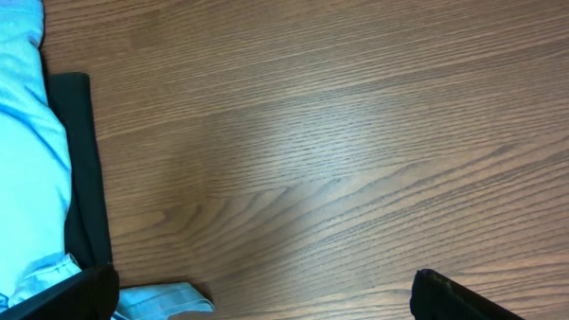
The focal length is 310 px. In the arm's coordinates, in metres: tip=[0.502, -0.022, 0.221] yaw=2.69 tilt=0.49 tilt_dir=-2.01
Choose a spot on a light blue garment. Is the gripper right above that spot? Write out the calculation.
Light blue garment: pixel (16, 161)
Where the gripper would land: (266, 210)
Offset right in the picture: about -0.248 m
Offset up in the picture: about 0.045 m
Picture right, in the arm's axes = (cos(yaw), sin(yaw)) = (cos(2.69), sin(2.69)) = (-0.900, 0.436)
Picture up, in the arm's axes = (-sin(yaw), cos(yaw)) = (-0.436, -0.900)
Move = offset right * picture right + offset up * picture up = -0.248 * (-0.900, 0.436) + 0.045 * (-0.436, -0.900) = (0.204, -0.149) m
Goal = tip + move = (0.502, -0.022) + (0.204, -0.149) = (0.706, -0.171) m
Length of the move = sqrt(0.204^2 + (-0.149)^2) = 0.253 m
Lined up (within 0.02 m)? 0.253 >= 0.02, so no
